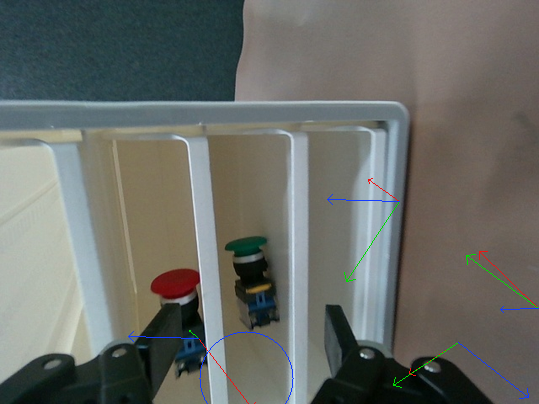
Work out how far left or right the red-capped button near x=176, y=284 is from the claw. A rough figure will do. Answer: 7 centimetres left
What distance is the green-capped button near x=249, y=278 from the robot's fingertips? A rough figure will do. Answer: roughly 13 centimetres
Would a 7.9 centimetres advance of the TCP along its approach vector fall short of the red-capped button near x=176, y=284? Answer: yes
